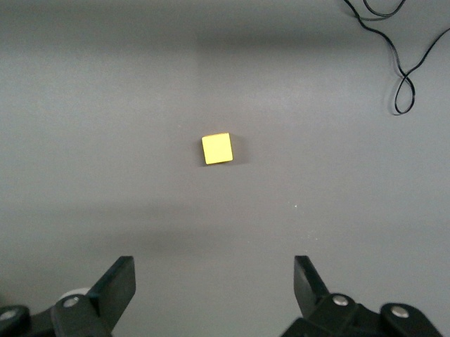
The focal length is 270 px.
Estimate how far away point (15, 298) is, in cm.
60.0
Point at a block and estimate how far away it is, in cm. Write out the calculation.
Pixel: (218, 151)
Opposite edges: (215, 134), (219, 162)
Size in pixels = sqrt((219 - 215)^2 + (162 - 134)^2) = 28 px
Physical size: about 5.2 cm
Depth = focal length * physical size / size in pixels = 270 * 5.2 / 28 = 50.1 cm
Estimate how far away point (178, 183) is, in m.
0.560
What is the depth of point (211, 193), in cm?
56.3
